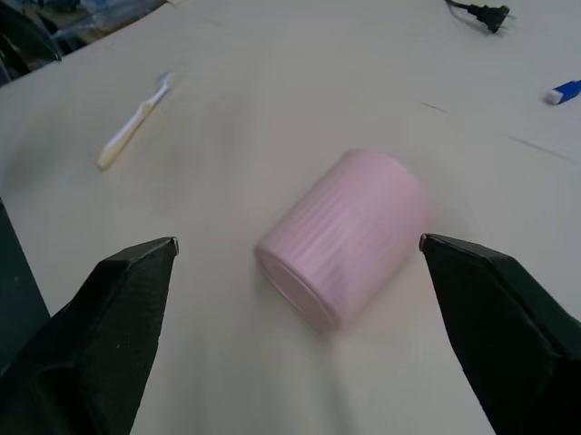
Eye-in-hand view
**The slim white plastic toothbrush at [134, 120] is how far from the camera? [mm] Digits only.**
431

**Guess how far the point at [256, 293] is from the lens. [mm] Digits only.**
267

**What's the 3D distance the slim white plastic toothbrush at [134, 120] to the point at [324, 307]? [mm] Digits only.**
351

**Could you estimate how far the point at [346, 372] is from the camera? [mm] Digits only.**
220

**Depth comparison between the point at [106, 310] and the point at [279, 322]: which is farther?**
point at [279, 322]

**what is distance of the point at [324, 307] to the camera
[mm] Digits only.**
201

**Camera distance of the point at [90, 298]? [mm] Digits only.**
64

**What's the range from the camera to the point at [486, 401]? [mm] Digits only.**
72

